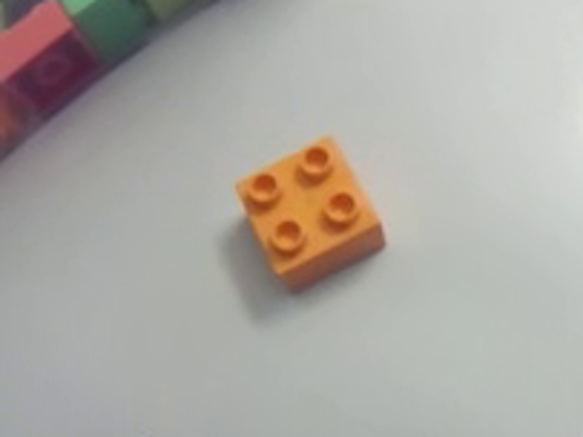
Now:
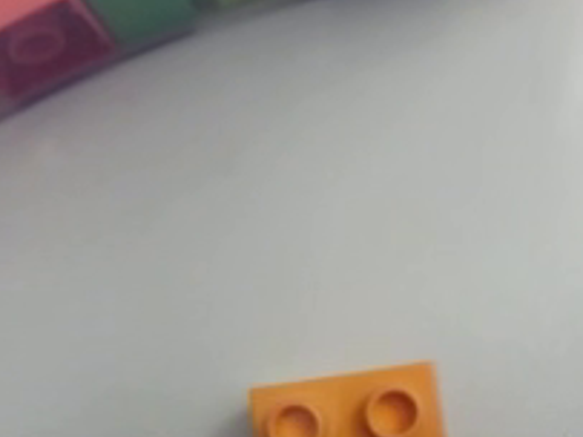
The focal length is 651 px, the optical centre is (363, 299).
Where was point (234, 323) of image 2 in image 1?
[219, 187]
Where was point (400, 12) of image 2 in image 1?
out of view
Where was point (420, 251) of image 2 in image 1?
[318, 111]
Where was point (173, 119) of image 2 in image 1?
[149, 95]
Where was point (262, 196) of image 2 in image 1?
[216, 116]
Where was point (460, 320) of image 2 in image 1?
[353, 138]
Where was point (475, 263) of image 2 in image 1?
[352, 107]
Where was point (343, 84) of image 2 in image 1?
[246, 44]
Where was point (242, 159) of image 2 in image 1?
[198, 101]
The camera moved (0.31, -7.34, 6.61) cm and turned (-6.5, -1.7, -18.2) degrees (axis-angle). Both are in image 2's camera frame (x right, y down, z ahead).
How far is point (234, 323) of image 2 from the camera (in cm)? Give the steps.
In image 1: (219, 187)
Lens distortion: small
With the camera's turn undone = (219, 187) rotated by (6.5, 1.7, 18.2) degrees = (290, 73)
Disparity in y = 73 - 323 = -250 px
Pixels from centre = 73 - 299 = -226 px
Depth = (focal length × move down - pixels from centre × move ahead) / disparity = (651 × (-7.34) - (-226) × 6.61) / (-250) = (-4778.34 - (-1493.86)) / (-250) = -3284.48 / (-250) = 13.1 cm
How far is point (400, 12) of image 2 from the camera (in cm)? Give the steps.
In image 1: out of view, so can't triangulate
Estimated depth ≈ 13.8 cm
